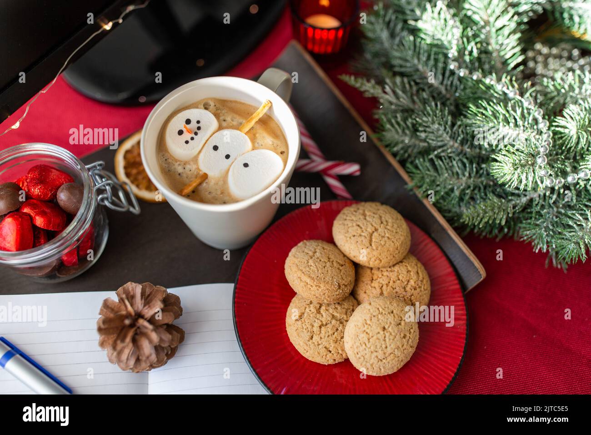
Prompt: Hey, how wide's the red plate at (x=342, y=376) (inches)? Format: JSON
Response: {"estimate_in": 6}

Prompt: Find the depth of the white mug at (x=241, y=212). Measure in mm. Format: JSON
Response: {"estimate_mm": 386}

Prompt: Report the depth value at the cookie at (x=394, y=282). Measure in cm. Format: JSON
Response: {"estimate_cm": 42}

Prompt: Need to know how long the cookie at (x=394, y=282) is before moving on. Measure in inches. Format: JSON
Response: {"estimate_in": 2}

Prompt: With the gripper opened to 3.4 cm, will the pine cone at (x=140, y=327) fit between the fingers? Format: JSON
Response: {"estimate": false}

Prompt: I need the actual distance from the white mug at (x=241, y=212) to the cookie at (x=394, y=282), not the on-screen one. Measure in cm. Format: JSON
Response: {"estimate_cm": 12}

